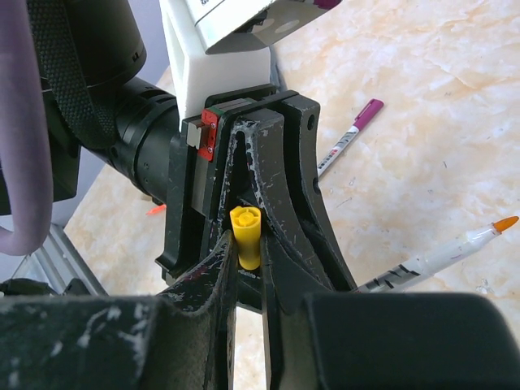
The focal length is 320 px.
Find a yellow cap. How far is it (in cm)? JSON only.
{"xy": [246, 218], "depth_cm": 12.7}
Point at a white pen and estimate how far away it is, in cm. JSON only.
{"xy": [416, 270], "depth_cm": 12.5}
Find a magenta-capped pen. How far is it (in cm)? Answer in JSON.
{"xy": [374, 106], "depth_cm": 36.3}
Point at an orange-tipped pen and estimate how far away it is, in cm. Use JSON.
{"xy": [502, 225], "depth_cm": 10.6}
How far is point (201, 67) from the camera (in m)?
0.115
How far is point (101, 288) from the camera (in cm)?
51.3
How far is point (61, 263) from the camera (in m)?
0.598
